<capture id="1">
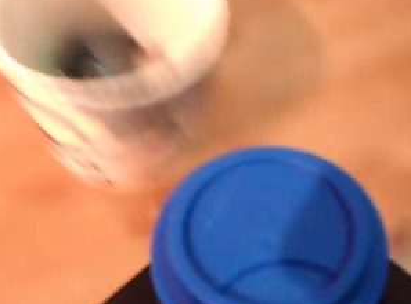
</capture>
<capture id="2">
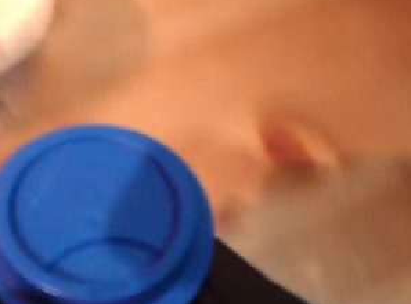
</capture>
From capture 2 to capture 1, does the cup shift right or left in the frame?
right
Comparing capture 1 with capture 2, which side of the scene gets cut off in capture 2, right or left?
left
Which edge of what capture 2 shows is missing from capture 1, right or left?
right
